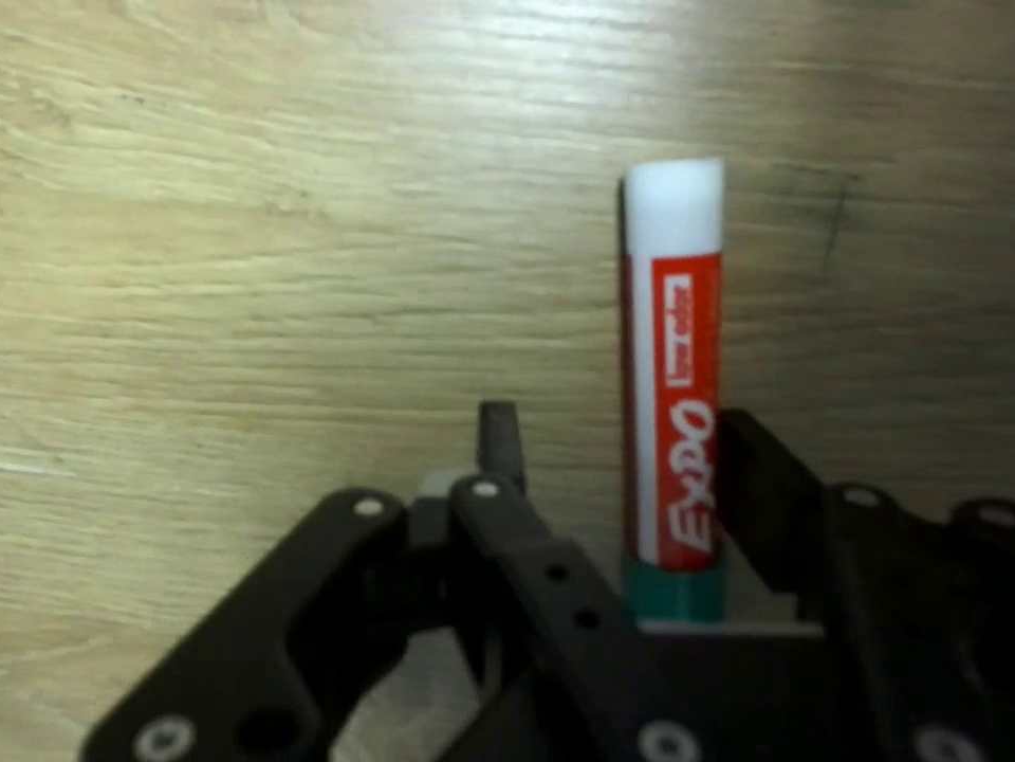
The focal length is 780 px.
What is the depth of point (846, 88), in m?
0.15
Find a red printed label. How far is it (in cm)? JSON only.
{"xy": [684, 276], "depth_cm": 15.4}
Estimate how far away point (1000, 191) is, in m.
0.15
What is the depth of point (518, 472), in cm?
13.6
